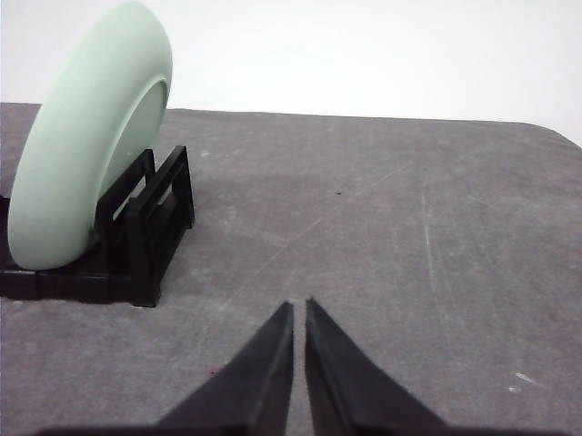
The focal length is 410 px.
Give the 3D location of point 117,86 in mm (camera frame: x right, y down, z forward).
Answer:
(-101, -72, 229)

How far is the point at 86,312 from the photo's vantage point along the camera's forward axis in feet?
0.949

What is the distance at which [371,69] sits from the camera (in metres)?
0.674

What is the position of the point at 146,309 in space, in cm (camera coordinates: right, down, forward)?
(-10.9, 6.6, 29.5)

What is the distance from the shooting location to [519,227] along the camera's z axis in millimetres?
414

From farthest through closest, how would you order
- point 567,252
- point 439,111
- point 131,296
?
1. point 439,111
2. point 567,252
3. point 131,296

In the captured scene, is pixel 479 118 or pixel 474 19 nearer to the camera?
pixel 474 19

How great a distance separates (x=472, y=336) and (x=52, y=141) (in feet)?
0.927

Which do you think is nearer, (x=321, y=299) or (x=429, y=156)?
(x=321, y=299)

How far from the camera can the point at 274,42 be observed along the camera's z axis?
65.3 cm

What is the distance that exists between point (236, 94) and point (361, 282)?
47.1cm

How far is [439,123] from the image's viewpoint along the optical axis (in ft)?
2.278

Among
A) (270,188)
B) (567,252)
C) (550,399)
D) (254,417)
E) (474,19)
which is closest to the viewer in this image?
(254,417)

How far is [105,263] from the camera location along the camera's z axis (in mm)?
287

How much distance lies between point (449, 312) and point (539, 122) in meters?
0.565

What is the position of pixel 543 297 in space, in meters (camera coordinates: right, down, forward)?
(0.191, 0.063, 0.324)

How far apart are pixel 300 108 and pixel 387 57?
162 mm

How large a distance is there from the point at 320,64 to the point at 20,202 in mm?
546

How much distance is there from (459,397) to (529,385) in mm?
48

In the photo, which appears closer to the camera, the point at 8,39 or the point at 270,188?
the point at 270,188

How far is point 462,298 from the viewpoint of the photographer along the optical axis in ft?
1.045

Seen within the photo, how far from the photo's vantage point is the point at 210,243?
0.367 metres

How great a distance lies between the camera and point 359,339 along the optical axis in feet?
0.912
